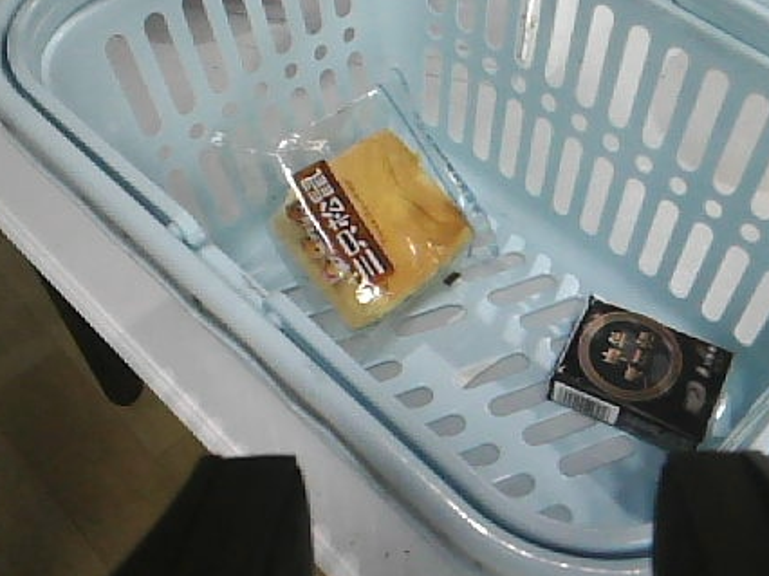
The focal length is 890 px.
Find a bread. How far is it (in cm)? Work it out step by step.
Position in the image: (372, 260)
Edge pixels: (320, 161), (420, 288)
Size in the image = sqrt((420 - 320)^2 + (288 - 161)^2) = 162 px
True size ≈ 7.9 cm
Distance = focal length * true size / size in the image = 890 * 7.9 / 162 = 43.4 cm
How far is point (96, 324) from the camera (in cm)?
45.9
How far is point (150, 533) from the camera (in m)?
0.093
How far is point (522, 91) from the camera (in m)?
0.436
